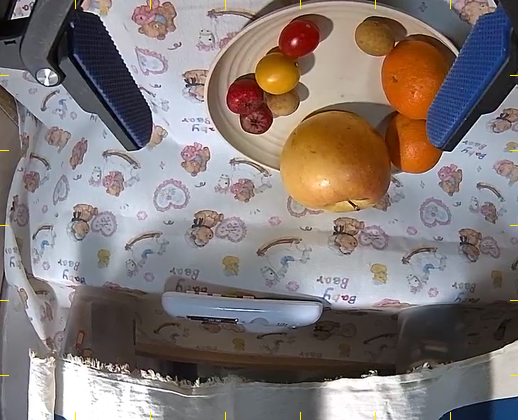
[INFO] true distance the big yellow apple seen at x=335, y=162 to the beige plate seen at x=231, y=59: 10 centimeters
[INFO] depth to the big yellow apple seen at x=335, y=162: 22 centimeters
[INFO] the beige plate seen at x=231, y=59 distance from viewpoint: 20 centimeters
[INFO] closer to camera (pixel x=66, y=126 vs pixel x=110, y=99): pixel x=110, y=99
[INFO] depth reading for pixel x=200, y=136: 31 centimeters
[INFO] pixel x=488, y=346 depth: 35 centimeters
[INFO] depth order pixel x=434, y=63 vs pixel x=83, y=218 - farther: pixel x=83, y=218
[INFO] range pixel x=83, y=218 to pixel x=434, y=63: 32 centimeters
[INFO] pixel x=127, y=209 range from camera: 31 centimeters
